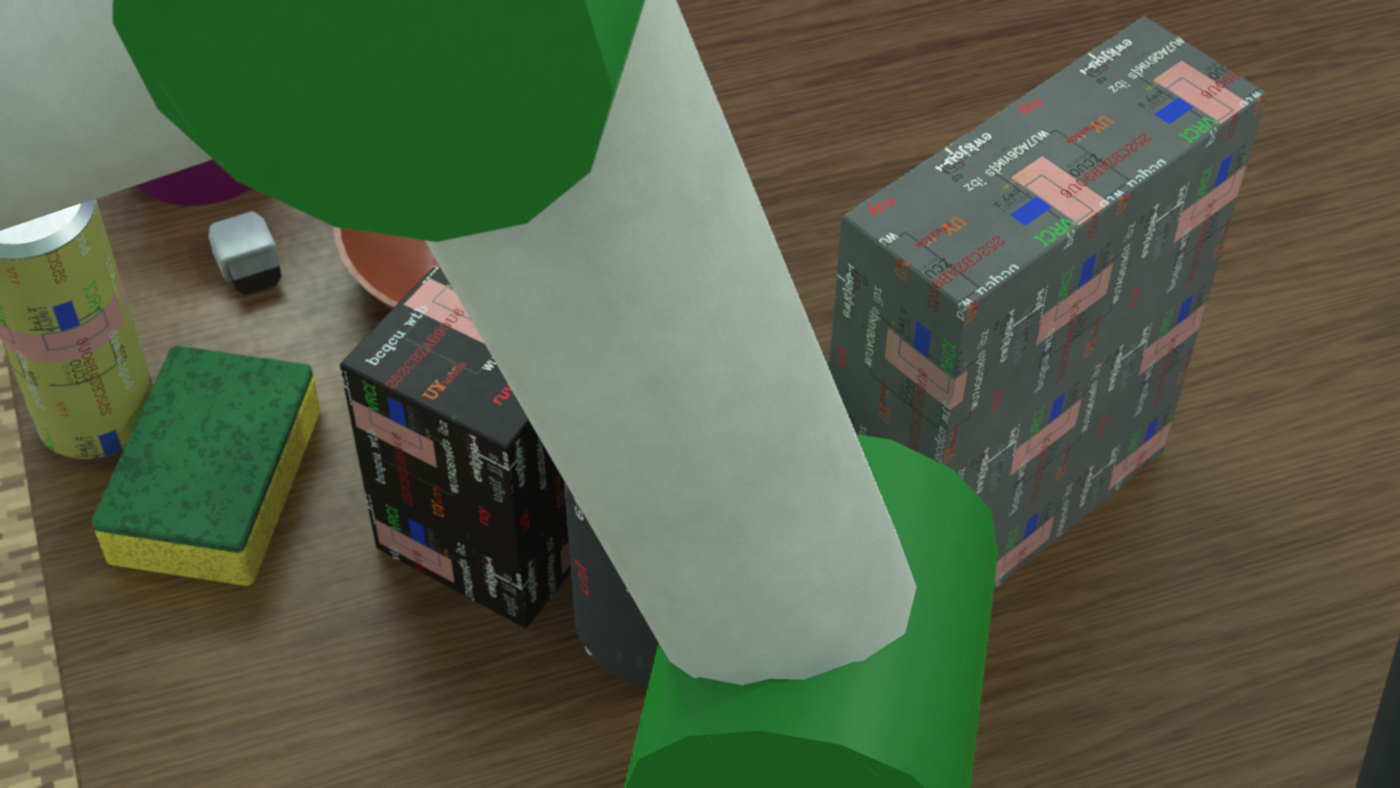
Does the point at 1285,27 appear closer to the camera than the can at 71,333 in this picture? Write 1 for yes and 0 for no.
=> 0
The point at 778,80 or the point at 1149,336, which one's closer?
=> The point at 1149,336 is closer to the camera.
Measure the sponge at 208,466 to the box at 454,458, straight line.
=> ~0.138 metres
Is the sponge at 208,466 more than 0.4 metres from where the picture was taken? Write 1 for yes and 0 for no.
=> 1
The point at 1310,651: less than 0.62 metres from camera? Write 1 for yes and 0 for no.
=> 0
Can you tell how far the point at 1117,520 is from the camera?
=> 0.871 metres or so.
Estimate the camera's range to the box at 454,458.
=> Estimated at 0.768 metres.
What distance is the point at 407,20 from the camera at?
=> Around 0.365 metres.
